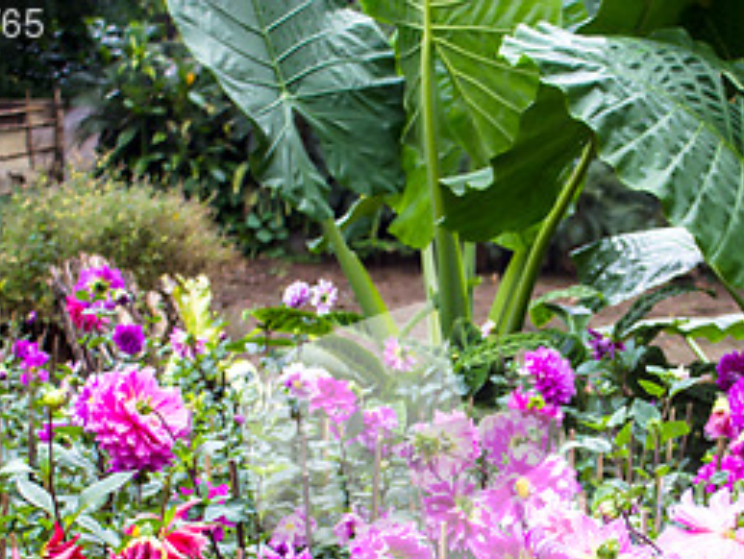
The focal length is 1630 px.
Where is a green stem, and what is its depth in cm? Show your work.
Location: (543, 246)
Endpoints: (503, 332), (592, 142)
Size in the image = sqrt((592 - 503)^2 + (332 - 142)^2) = 210 px
Physical size ≈ 63.9 cm
Depth = focal length * physical size / size in the image = 1630 * 63.9 / 210 = 496.0 cm
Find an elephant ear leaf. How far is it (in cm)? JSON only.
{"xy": [707, 154], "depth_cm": 393.3}
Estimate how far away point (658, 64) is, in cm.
402.2
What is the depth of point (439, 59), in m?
4.943
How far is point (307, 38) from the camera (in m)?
4.890
